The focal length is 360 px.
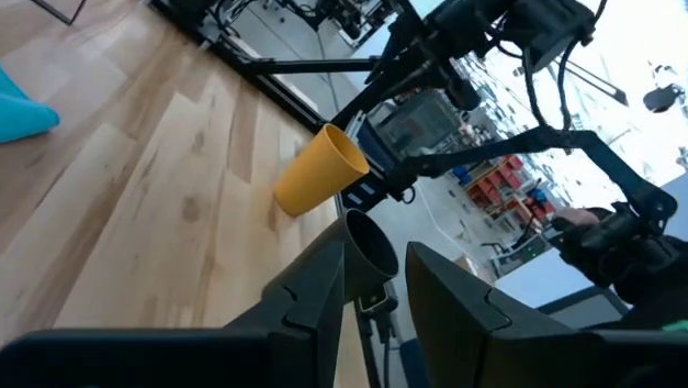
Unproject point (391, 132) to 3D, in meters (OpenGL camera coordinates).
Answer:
(0.448, 0.580, -3.368)

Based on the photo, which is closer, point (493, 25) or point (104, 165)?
point (104, 165)

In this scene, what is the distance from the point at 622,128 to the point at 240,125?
178.51 inches

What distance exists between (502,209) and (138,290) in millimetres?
4951

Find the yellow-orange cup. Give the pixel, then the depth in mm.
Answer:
(320, 170), 469 mm

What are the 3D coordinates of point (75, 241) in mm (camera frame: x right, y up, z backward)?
(-196, -34, -258)

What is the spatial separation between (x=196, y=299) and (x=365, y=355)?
22.4 cm

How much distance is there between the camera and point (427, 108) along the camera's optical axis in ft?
10.487

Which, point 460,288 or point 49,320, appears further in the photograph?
point 49,320

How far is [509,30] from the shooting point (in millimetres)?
409

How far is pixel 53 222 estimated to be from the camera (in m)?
0.256

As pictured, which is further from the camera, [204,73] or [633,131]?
[633,131]

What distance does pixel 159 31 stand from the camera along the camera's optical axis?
56.1 cm

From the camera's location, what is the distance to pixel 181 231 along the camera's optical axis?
0.339 meters

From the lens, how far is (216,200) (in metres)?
0.406

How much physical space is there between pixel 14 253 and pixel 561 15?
1.751 ft

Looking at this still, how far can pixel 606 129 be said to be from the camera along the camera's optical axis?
12.547ft

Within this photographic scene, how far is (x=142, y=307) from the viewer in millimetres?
263
